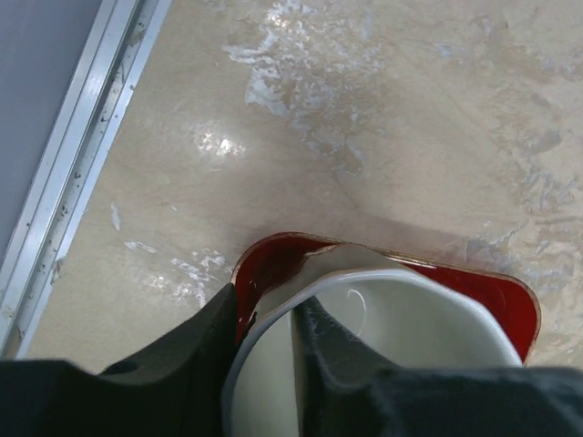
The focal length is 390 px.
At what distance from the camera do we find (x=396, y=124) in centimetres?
20.5

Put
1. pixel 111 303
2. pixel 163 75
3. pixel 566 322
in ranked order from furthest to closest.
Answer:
pixel 566 322, pixel 111 303, pixel 163 75

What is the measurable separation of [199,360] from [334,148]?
149mm

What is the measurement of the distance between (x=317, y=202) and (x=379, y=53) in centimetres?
8.2

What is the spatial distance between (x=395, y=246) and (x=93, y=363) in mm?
185

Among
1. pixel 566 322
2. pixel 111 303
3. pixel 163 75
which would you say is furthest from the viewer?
pixel 566 322

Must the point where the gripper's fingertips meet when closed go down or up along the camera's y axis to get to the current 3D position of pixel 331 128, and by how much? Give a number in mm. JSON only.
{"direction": "up", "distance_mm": 73}

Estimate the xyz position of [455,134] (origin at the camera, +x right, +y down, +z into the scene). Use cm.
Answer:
(8.7, -4.5, 20.8)

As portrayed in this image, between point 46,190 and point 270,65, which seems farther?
point 46,190

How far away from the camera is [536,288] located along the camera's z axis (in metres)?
0.229

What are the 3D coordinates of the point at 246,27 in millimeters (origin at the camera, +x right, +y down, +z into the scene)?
(-22, -93, 191)

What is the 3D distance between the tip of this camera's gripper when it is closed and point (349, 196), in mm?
84

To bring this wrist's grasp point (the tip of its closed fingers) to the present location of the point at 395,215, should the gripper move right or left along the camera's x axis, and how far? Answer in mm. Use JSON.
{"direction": "right", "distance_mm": 66}

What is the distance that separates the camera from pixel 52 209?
0.215m

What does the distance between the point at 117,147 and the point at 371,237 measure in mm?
142

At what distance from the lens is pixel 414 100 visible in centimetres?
20.3

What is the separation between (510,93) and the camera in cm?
20.5

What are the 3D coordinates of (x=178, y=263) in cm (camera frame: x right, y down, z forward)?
(-6.2, 2.5, 21.2)

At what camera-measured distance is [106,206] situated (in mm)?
204

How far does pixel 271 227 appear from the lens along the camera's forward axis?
0.211 meters

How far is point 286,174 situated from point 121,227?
92 mm

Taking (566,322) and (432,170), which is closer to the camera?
(432,170)

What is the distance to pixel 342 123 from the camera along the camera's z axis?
0.666 ft

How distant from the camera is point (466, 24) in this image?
197mm

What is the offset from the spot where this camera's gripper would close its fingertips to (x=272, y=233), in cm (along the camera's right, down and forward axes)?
(-0.1, -1.8, 6.4)

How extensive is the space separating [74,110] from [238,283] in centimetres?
12.8

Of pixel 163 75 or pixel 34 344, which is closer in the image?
pixel 163 75
